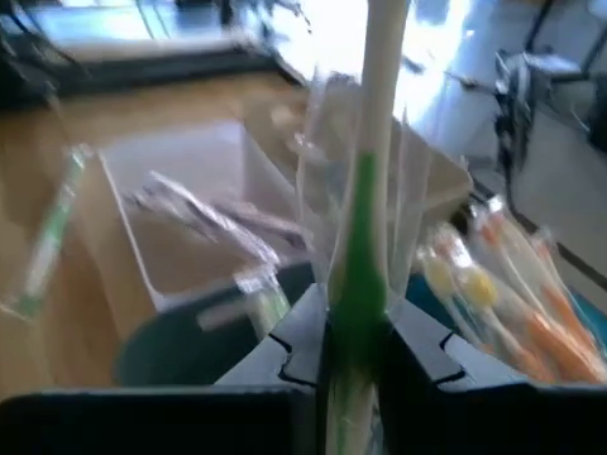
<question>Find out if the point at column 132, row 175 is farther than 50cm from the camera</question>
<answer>no</answer>
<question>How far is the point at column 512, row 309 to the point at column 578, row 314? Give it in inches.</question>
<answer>Approximately 2.0in.</answer>
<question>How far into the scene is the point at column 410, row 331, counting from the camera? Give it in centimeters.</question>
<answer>The depth is 7.5cm.</answer>
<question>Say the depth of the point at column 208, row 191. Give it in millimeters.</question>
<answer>404mm.</answer>
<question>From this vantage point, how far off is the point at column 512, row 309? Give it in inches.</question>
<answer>Looks like 9.4in.</answer>
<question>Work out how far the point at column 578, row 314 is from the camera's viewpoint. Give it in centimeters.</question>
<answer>The depth is 25.1cm.</answer>
